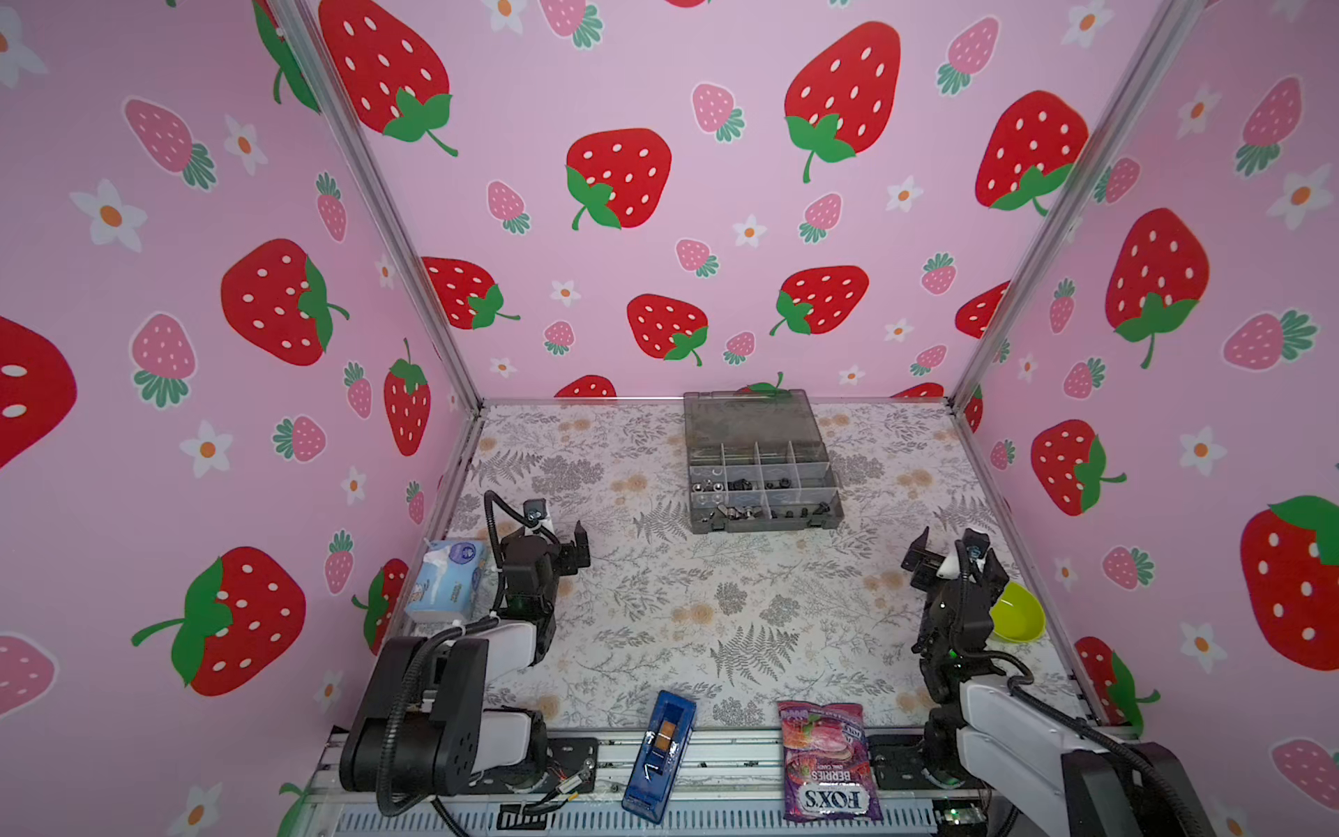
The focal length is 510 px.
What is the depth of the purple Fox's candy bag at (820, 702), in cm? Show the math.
True span ≈ 12.9 cm
Endpoints: (778, 701), (862, 704)
Span in the image = sqrt((862 - 778)^2 + (704 - 701)^2) = 84 px
Distance from the camera = focal length * true span / span in the image = 510 * 12.9 / 84 = 78.3 cm
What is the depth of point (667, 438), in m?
1.166
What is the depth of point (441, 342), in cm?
109.5
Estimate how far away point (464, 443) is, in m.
1.210
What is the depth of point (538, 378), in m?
1.213
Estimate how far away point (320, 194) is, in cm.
76.1
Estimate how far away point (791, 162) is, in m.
0.855
